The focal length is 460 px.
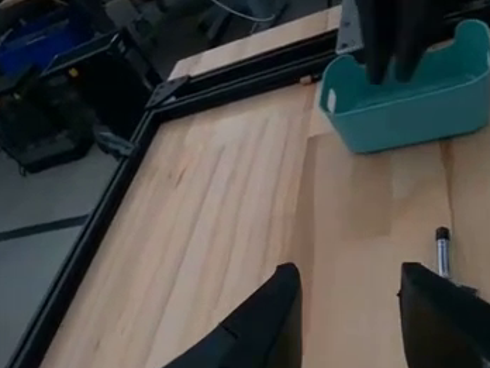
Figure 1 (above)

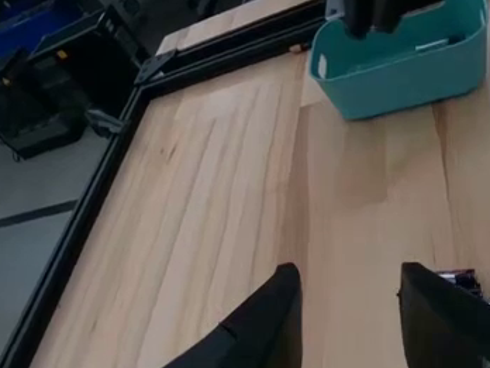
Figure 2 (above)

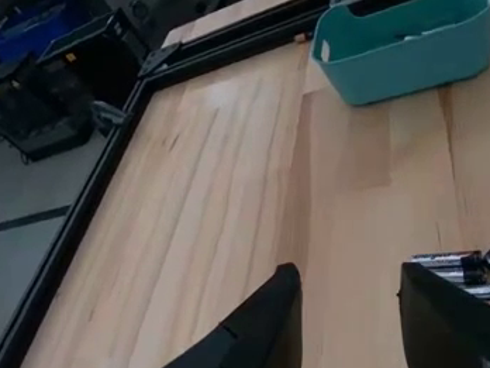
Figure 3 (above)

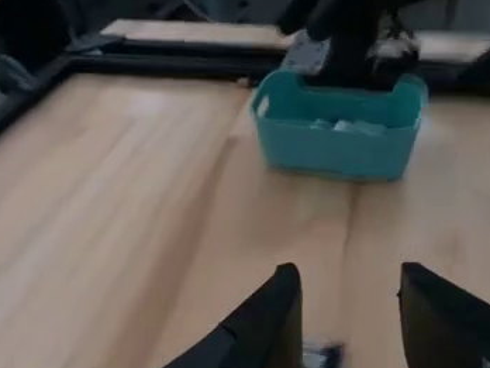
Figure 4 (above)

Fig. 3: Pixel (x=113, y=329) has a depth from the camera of 397 millimetres.
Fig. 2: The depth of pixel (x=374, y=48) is 462 millimetres.
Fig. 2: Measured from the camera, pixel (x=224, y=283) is 385 millimetres away.
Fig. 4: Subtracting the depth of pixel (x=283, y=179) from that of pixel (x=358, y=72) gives 87 millimetres.
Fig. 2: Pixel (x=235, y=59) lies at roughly 611 millimetres from the camera.
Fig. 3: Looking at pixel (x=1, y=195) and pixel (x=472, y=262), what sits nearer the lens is pixel (x=472, y=262).
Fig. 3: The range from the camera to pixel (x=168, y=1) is 3695 millimetres.
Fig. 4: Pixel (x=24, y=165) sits 486 millimetres from the camera.
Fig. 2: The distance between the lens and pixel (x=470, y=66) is 355 millimetres.
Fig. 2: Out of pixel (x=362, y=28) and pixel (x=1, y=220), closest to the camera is pixel (x=362, y=28).
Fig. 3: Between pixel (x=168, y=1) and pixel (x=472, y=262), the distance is 3800 millimetres.
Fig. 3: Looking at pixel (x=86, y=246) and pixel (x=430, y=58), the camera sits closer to pixel (x=430, y=58).
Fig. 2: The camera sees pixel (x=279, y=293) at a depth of 87 millimetres.
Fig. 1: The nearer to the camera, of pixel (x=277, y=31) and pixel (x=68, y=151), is pixel (x=277, y=31).
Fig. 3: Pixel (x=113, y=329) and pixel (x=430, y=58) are 347 millimetres apart.
